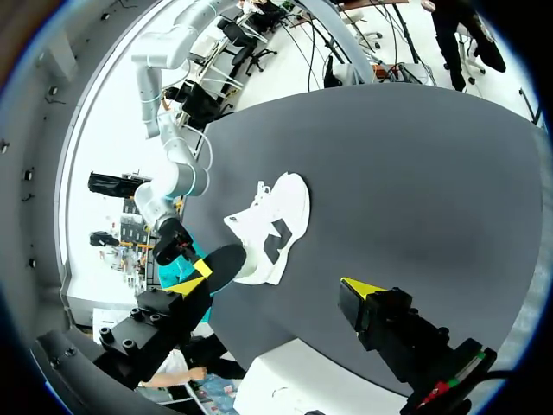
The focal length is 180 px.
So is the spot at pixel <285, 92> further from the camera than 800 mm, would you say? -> Yes
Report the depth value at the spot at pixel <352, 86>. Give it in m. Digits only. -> 0.381
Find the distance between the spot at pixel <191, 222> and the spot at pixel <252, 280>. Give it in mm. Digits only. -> 673
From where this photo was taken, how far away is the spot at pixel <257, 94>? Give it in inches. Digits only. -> 88.0
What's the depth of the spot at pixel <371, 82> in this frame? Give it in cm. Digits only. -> 69.5
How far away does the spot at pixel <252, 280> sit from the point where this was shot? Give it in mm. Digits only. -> 408
